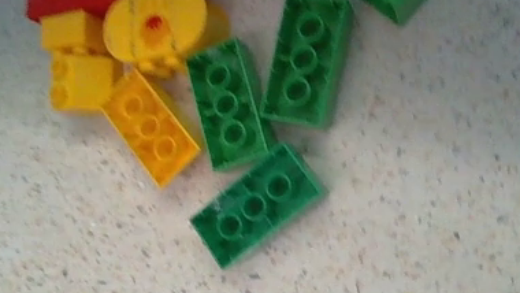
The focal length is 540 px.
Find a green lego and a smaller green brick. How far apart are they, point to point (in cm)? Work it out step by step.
Green lego: pixel (316, 22), depth ≈ 26.6 cm
Smaller green brick: pixel (226, 84), depth ≈ 27.6 cm
Gap in the image plane ≈ 5.4 cm
Depth gap = 27.6 - 26.6 = 1.0 cm
Total distance = √(gap in the image plane² + depth gap²) = √(5.4² + 1.0²) = 5.5 cm
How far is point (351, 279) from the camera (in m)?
0.264
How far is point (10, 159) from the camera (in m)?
0.355
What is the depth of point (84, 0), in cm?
30.5
